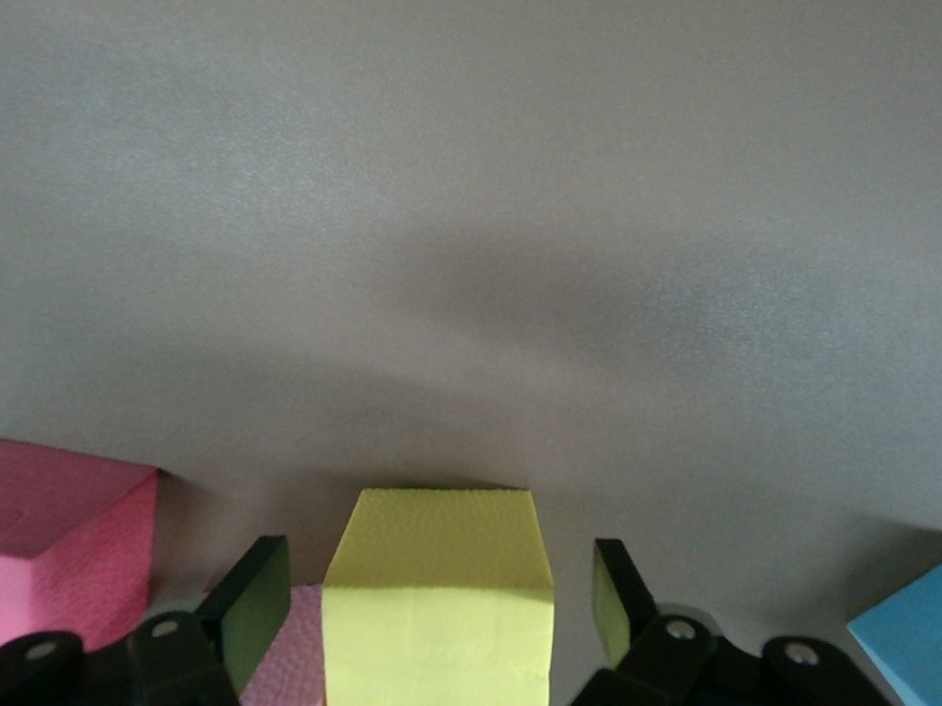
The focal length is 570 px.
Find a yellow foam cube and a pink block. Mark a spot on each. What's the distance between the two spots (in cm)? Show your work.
Yellow foam cube: at (436, 599), depth ≈ 14.7 cm
Pink block: at (77, 511), depth ≈ 16.8 cm
Difference in the image plane ≈ 10.9 cm
Depth difference = 16.8 - 14.7 = 2.1 cm
Total distance = √(difference in the image plane² + depth difference²) = √(10.9² + 2.1²) = 11.1 cm
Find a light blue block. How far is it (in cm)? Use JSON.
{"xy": [901, 631], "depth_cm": 20.5}
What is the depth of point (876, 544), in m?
0.213
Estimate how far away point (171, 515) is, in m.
0.205
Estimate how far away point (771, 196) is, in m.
0.184
